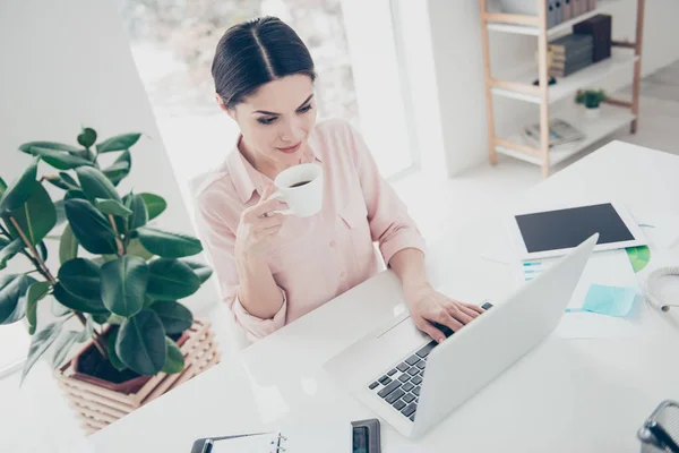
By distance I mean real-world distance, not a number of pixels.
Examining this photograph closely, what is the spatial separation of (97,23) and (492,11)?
1.97 m

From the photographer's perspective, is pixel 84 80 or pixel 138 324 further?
pixel 84 80

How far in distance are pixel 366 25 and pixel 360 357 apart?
242cm

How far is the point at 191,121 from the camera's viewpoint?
2.64 meters

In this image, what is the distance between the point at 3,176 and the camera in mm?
1900

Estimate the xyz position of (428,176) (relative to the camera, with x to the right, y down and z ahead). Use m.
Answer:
(0.53, -0.30, 3.35)

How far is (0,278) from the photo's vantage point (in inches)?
58.4

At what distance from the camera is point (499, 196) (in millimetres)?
2951

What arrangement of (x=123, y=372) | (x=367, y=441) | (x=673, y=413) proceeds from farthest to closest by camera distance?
(x=123, y=372) > (x=367, y=441) > (x=673, y=413)

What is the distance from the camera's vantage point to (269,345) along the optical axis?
1.12 meters

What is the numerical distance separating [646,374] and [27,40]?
1.96 metres

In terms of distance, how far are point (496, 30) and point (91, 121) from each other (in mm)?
2013

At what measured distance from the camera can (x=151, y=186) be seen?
221 centimetres

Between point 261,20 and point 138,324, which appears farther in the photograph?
point 138,324

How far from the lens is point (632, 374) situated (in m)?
0.91

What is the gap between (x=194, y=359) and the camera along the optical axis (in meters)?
1.80

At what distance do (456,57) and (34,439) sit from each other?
2577mm

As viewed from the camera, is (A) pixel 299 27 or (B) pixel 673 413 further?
(A) pixel 299 27

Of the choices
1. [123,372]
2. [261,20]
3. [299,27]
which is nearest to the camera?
[261,20]

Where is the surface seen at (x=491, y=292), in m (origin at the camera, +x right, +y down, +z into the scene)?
(0.31, 0.13, 1.14)

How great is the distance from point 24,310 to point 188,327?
1.43 feet

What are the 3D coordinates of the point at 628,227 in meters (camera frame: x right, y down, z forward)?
(0.63, 0.00, 1.23)

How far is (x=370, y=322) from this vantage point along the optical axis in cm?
114
